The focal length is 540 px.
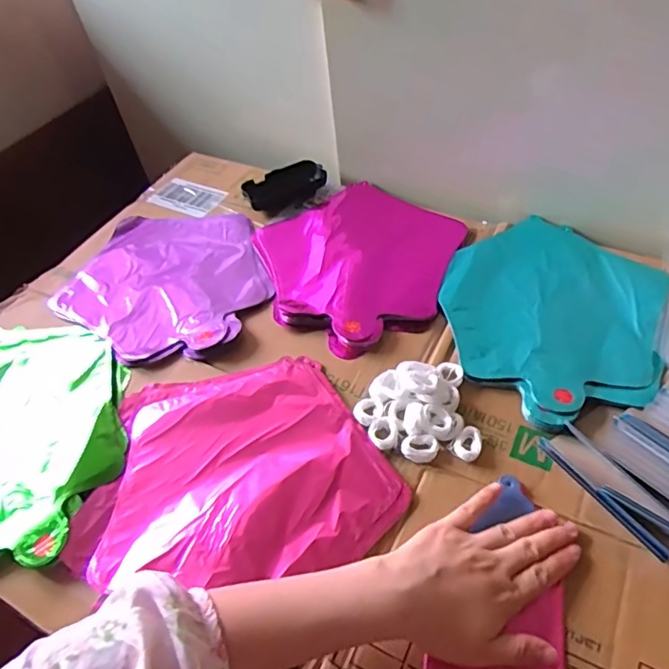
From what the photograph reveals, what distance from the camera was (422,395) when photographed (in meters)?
0.483

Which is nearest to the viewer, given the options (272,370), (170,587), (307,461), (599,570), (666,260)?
(170,587)

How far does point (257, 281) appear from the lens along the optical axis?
24.31 inches

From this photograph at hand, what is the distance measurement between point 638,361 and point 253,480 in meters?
0.358

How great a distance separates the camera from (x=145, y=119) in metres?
1.138

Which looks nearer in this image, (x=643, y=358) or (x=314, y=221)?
(x=643, y=358)

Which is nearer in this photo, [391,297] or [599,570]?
[599,570]

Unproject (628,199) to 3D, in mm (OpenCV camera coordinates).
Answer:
(353, -162, 653)

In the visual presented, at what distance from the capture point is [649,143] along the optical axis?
633mm

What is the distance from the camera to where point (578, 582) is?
15.53 inches

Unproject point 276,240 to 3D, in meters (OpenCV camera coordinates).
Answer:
(-0.072, -0.118, 0.675)

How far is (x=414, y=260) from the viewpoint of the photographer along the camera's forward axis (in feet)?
2.024

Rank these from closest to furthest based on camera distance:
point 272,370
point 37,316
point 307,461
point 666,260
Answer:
1. point 307,461
2. point 272,370
3. point 666,260
4. point 37,316

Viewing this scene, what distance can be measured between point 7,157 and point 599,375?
1.038 meters

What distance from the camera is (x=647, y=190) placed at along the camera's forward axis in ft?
2.108

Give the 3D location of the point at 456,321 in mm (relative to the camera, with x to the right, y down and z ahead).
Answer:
(124, -13, 552)

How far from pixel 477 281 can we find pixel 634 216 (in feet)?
0.747

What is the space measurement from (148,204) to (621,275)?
61.2 centimetres

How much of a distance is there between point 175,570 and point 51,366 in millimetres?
268

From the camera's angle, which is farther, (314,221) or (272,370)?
(314,221)

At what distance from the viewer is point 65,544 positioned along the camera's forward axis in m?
0.429

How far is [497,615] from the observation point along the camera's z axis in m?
0.363

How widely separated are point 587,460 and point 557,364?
0.089 metres
